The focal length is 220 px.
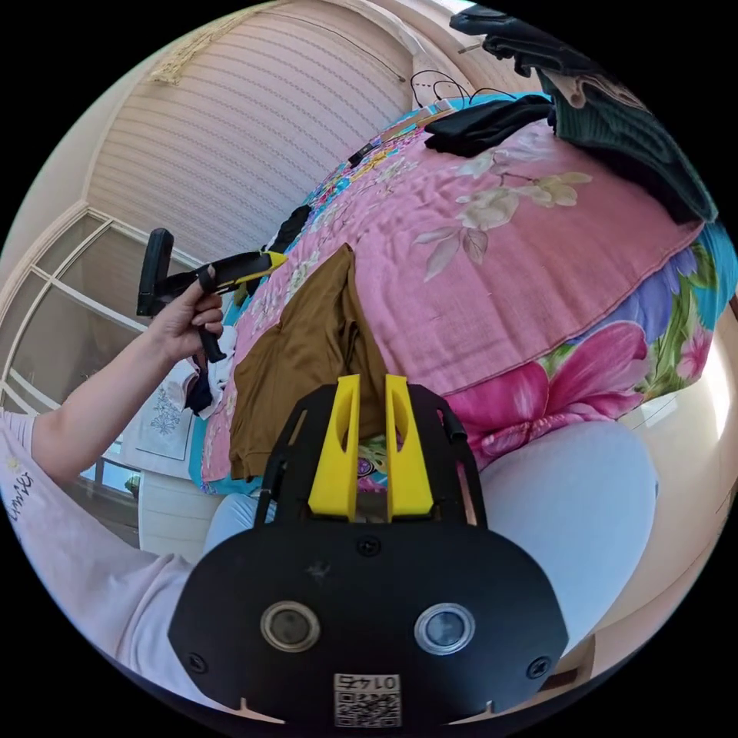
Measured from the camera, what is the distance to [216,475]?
56.5 centimetres

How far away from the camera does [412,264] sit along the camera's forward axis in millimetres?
210

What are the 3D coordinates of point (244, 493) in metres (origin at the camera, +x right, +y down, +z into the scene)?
(-0.328, 0.315, 0.480)

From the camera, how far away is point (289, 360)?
317 mm

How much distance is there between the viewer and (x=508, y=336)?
5.40 inches

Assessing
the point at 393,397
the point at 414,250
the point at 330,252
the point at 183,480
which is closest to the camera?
the point at 393,397

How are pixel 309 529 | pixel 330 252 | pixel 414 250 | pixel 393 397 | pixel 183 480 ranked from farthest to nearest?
pixel 183 480
pixel 330 252
pixel 414 250
pixel 393 397
pixel 309 529

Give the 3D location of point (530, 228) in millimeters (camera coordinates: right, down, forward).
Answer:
(144, -129, 129)

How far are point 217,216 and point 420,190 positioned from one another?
206.2 cm

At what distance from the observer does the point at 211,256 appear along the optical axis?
1579 millimetres

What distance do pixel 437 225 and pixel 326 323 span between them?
0.586ft

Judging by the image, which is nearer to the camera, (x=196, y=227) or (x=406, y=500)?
(x=406, y=500)

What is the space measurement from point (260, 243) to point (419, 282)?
2096 millimetres

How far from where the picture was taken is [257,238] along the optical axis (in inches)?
62.59

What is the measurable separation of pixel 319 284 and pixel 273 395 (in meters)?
0.197

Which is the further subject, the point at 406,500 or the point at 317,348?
the point at 317,348

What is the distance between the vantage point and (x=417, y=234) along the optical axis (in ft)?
0.736

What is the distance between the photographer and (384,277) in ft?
0.754

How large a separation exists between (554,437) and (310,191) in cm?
212.0

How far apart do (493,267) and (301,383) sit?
9.70 inches

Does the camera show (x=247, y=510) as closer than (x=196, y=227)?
Yes

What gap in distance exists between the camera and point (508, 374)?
0.448 feet

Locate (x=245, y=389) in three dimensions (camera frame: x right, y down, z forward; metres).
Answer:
(-0.280, 0.030, 0.456)
